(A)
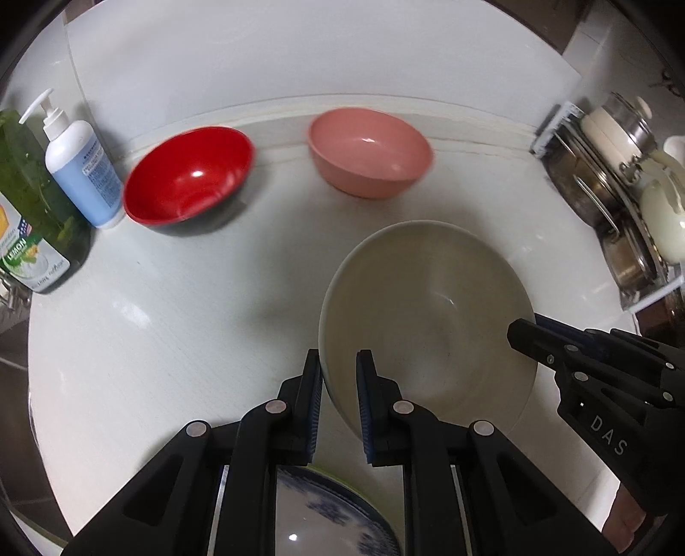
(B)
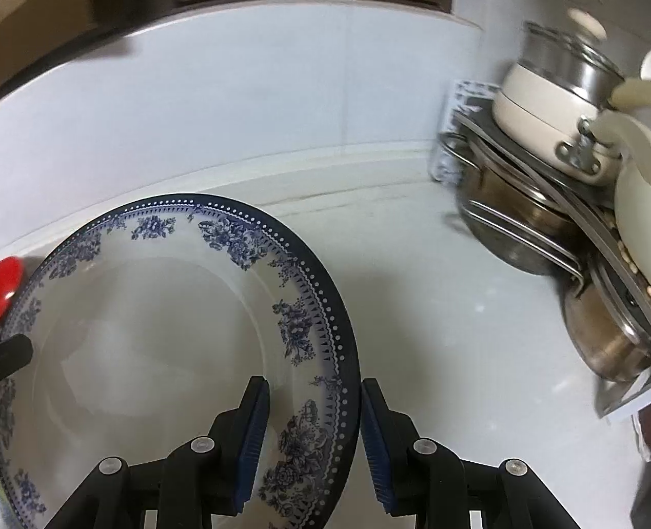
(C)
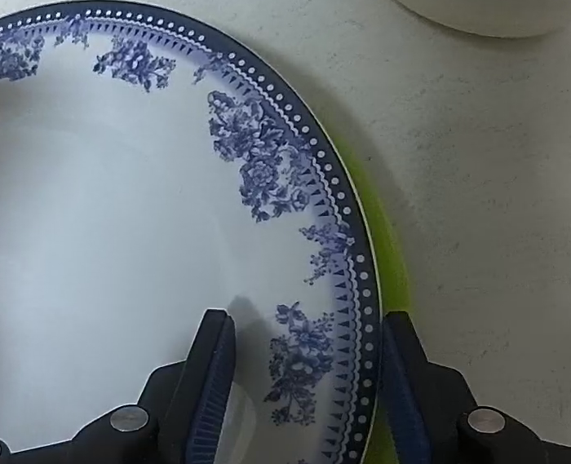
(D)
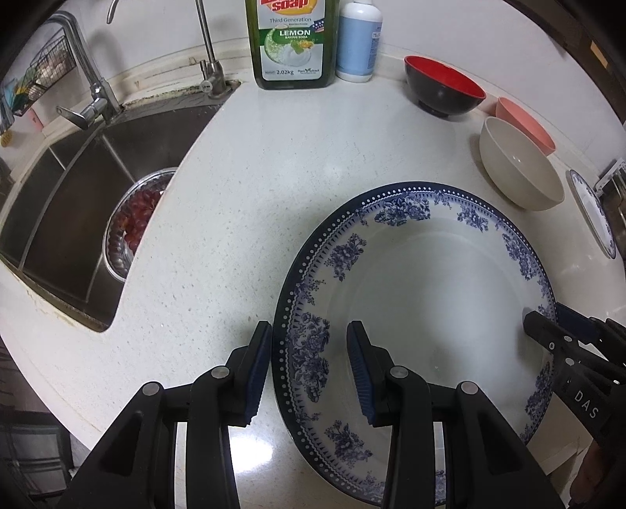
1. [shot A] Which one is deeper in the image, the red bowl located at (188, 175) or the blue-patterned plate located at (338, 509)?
the red bowl
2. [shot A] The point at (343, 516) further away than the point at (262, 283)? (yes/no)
no
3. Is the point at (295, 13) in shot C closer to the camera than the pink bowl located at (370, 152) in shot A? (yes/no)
yes
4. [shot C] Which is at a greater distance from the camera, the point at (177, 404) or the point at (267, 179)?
the point at (267, 179)
